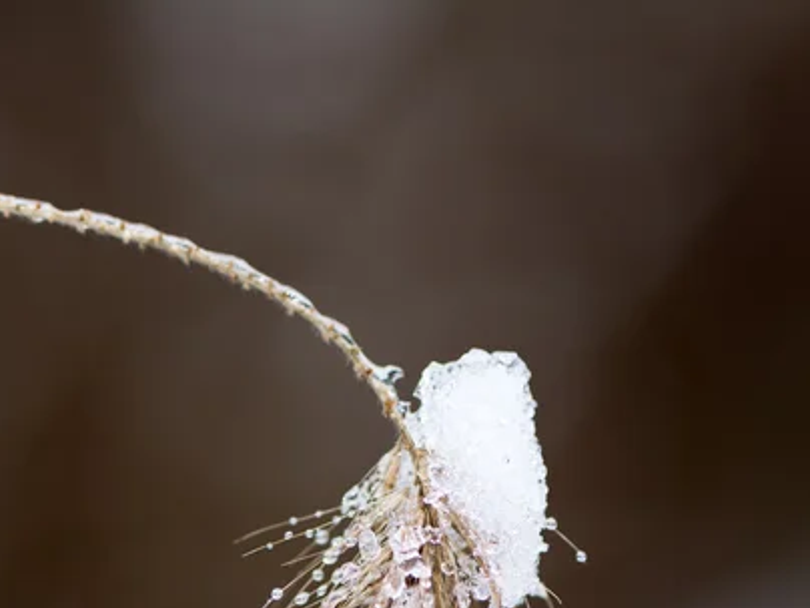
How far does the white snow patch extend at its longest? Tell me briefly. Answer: Roughly 1.3 centimetres at its longest.
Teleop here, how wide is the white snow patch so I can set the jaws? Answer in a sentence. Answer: I'd say 0.6 centimetres.
